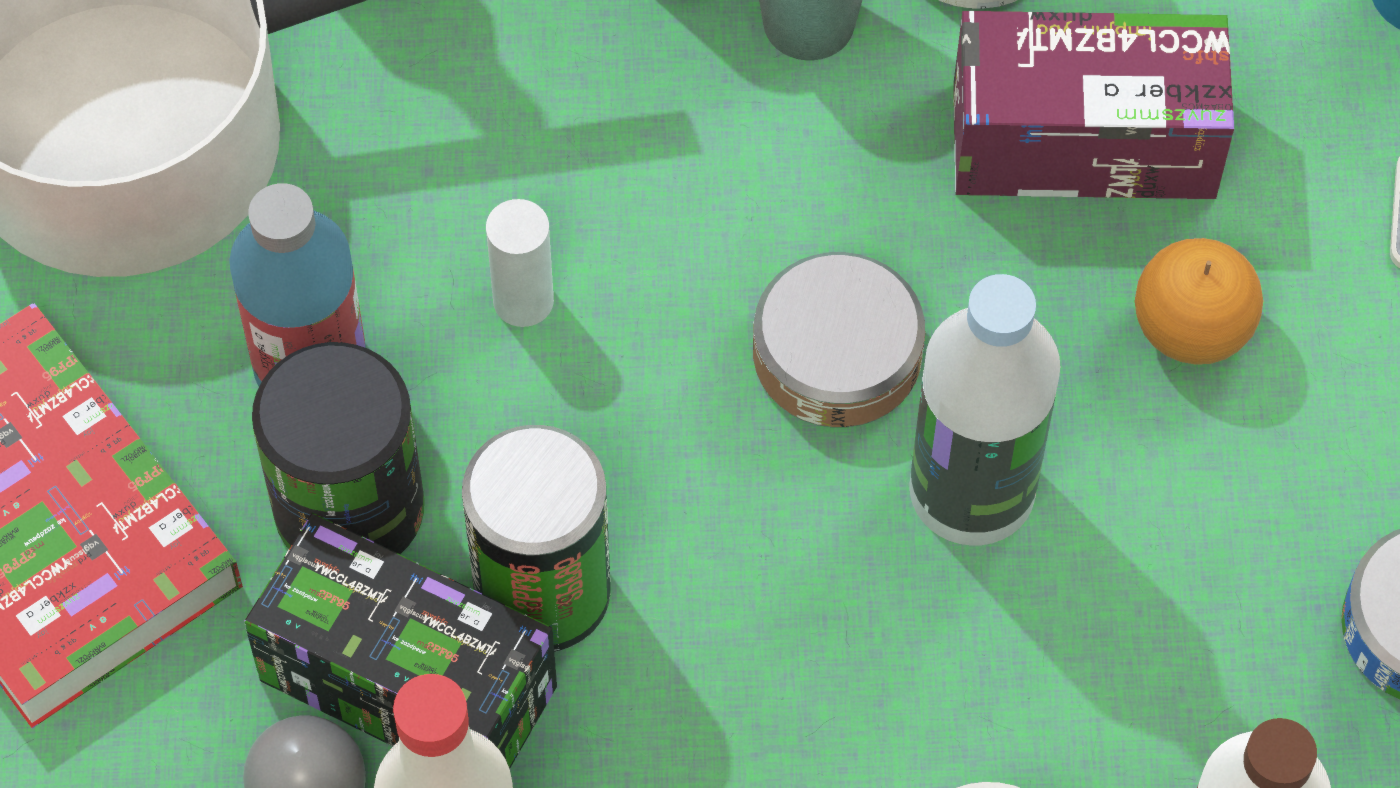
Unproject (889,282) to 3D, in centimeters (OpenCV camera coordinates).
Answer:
(9.4, -5.5, 182.2)

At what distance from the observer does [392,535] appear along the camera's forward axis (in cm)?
176.4

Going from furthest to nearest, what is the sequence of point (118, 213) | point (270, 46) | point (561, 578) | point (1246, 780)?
point (270, 46) > point (118, 213) > point (561, 578) > point (1246, 780)

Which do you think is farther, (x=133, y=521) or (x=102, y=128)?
(x=102, y=128)

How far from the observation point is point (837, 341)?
1.807 metres

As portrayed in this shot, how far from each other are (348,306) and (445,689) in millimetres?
309

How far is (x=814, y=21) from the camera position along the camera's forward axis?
188.1 centimetres

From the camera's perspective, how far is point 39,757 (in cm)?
174.3

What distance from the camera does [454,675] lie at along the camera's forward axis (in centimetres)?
168.4

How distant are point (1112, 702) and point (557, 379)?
0.320 meters

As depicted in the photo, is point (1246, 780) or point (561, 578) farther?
point (561, 578)

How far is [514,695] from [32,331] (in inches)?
12.78

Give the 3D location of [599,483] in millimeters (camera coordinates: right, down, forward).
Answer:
(-46, 41, 1676)

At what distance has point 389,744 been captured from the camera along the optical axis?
1.745 metres

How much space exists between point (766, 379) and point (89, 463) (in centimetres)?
33.4

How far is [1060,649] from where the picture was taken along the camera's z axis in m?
1.771

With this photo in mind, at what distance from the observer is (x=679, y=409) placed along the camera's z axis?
1.829 metres
